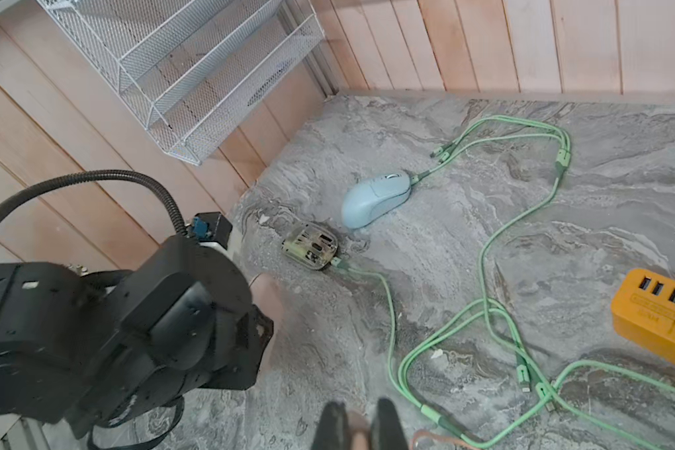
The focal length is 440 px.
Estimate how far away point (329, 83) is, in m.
0.954
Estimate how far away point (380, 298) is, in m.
0.530
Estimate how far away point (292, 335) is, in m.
0.551
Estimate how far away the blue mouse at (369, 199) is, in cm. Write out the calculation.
True size ≈ 10.6 cm
Edge pixels: (342, 216), (409, 176)
Size in the image = √((409 - 342)² + (216 - 176)²) = 78 px
Depth = focal length · true size / size in the image = 440 · 10.6 / 78 = 59.8 cm
